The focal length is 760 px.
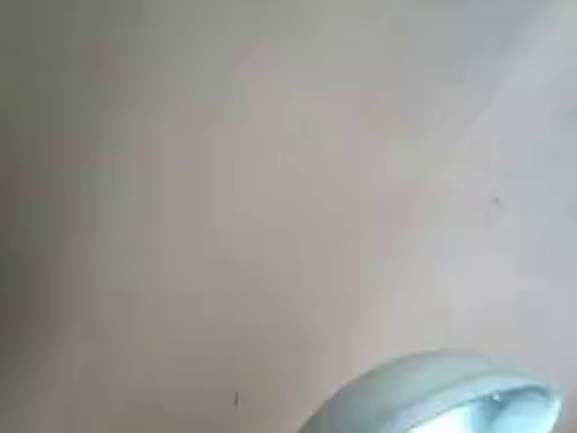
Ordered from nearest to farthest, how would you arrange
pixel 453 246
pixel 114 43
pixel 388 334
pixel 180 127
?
1. pixel 114 43
2. pixel 180 127
3. pixel 453 246
4. pixel 388 334

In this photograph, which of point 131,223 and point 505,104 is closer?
point 131,223

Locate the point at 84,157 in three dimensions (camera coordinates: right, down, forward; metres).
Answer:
(-0.084, -0.024, 0.321)

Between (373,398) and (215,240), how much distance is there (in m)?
0.243

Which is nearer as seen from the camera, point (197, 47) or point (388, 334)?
point (197, 47)

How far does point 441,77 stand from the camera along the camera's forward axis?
35.3 cm

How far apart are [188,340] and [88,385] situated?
57 millimetres

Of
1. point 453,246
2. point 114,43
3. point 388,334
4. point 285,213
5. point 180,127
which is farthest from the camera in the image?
point 388,334

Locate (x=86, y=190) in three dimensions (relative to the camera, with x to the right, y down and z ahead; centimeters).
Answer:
(-8.6, -1.1, 33.1)

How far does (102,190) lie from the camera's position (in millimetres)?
333

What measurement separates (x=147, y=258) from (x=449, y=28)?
0.571 ft

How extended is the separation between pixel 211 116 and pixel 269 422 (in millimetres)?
218

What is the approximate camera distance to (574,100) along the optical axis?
1.267ft

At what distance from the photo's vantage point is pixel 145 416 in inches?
16.69

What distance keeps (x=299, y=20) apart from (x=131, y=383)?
21.2cm

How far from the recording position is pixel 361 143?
0.361 m

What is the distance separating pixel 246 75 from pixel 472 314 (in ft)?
0.743

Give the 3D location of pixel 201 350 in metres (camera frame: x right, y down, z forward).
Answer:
(-0.046, 0.072, 0.408)

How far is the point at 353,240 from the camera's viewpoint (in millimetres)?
397

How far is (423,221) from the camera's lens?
40.4 centimetres

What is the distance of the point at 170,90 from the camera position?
0.316 m

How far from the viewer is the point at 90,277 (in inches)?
14.10

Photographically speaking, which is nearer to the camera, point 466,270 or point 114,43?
point 114,43
